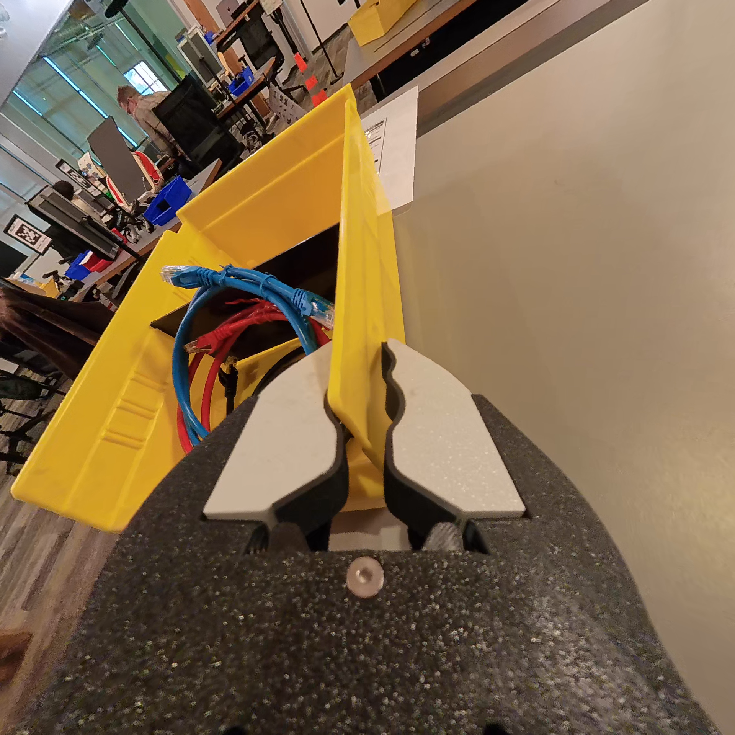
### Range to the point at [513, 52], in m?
~0.352 metres

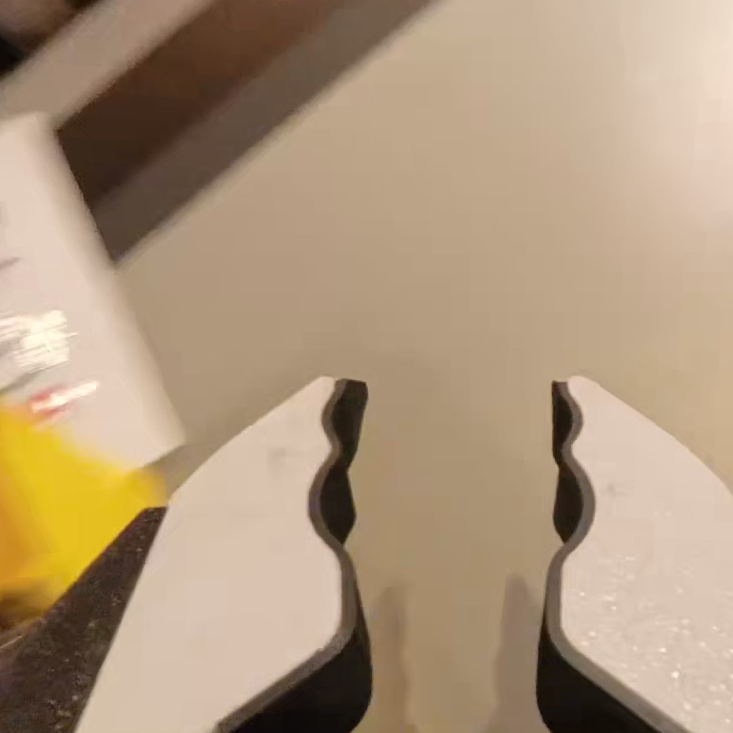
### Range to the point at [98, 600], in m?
~0.080 metres

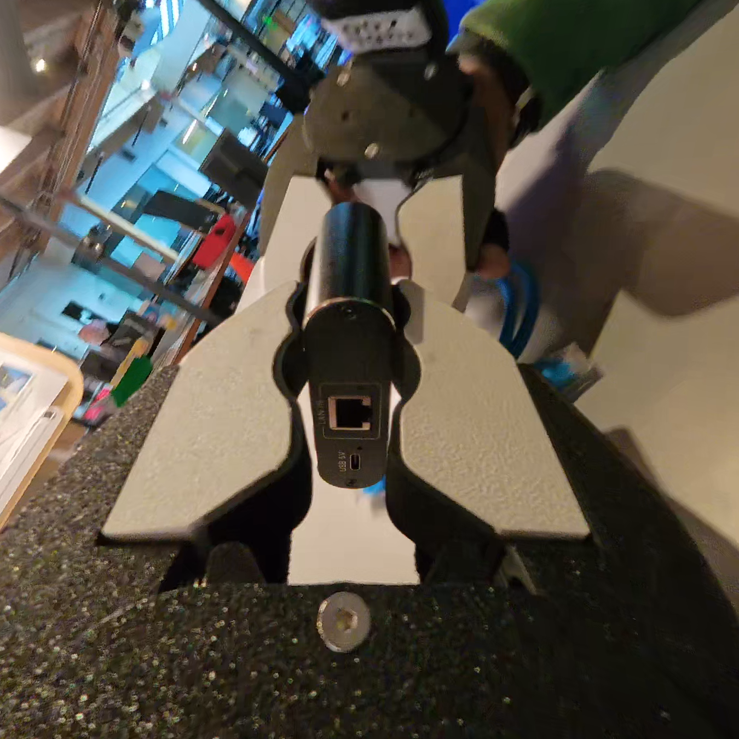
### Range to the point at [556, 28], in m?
~0.218 metres

